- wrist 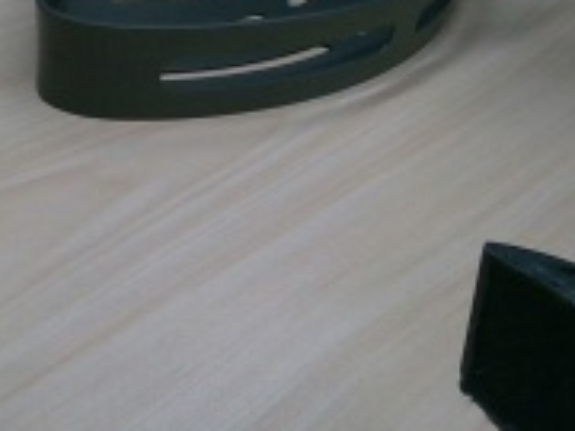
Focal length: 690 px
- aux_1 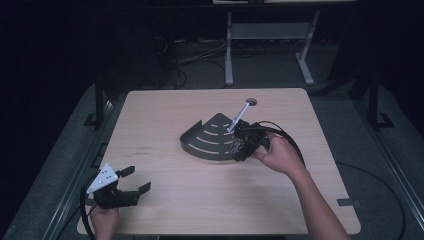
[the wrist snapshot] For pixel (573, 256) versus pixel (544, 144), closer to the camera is pixel (573, 256).
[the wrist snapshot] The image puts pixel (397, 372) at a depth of twenty-one centimetres.
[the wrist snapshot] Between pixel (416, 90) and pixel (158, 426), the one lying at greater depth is pixel (416, 90).
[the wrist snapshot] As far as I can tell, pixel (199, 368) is nineteen centimetres from the camera.
